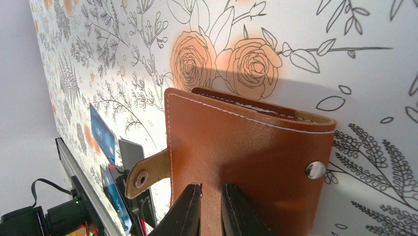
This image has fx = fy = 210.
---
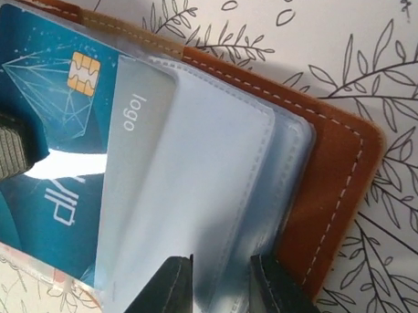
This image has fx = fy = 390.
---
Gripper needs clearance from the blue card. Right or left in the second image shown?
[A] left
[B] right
B
